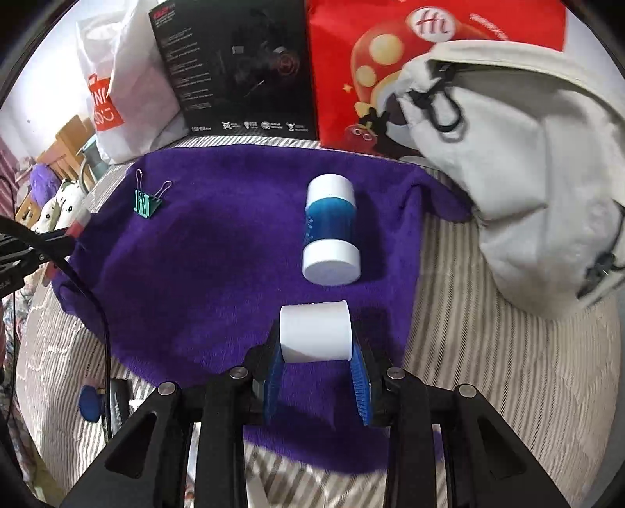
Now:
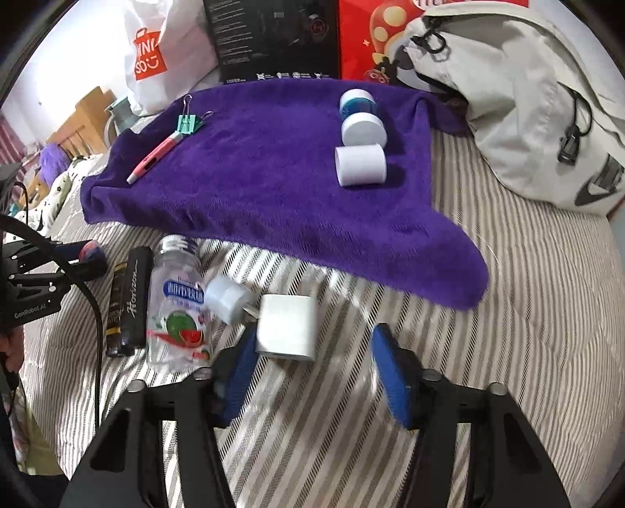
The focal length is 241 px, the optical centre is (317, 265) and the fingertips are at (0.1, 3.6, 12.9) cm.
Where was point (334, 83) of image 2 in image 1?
[303, 154]
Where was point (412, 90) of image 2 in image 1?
[404, 164]
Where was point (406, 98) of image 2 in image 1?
[395, 180]
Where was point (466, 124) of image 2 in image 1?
[472, 214]
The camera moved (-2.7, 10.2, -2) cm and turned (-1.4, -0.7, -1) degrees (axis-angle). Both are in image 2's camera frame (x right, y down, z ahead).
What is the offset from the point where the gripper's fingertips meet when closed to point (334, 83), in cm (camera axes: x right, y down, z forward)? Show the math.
Match in image 1: (303, 154)
Lens distortion: too large to triangulate
Depth by eye ≈ 21.0 cm
Right of the camera ≈ 1.8 cm
Down from the camera ≈ -20.2 cm
From the fingertips = (right, down, depth) - fingertips = (1.8, -20.2, 21.0) - (0.1, 3.6, 12.9) = (1.7, -23.8, 8.1) cm
Between the fingers? no
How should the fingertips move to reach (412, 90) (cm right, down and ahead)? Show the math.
Match in image 1: (404, 164)
Lens distortion: too large to triangulate
Depth by eye ≈ 18.5 cm
Right of the camera ≈ 9.8 cm
Down from the camera ≈ -18.0 cm
From the fingertips = (right, down, depth) - fingertips = (9.8, -18.0, 18.5) - (0.1, 3.6, 12.9) = (9.7, -21.6, 5.6) cm
Between the fingers? no
